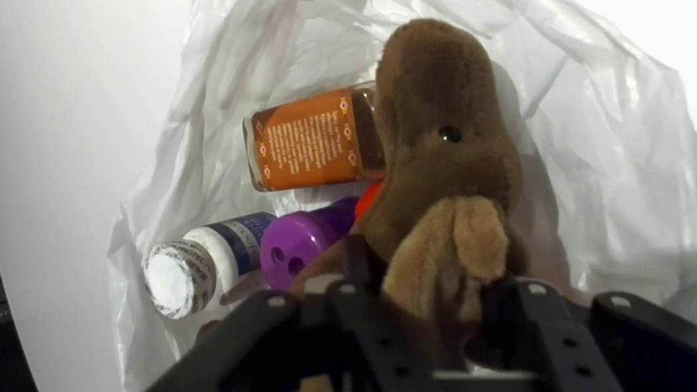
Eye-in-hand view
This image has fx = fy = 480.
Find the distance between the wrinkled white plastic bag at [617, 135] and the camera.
18.1cm
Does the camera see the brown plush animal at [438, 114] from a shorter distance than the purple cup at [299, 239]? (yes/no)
yes
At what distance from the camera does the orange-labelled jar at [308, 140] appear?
22.6cm
